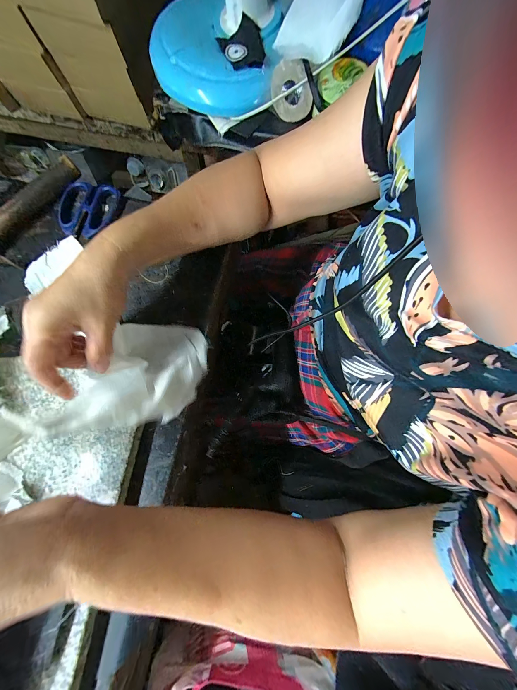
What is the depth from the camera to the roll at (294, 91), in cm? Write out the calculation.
Edges: (286, 59), (293, 123)
Real size across the view ≈ 11.7 cm
Apparent size = √((293 - 286)² + (123 - 59)²) = 64 px
Focal length ≈ 250 px
Distance from the camera = focal length · real size / apparent size = 250 · 11.7 / 64 = 45.7 cm
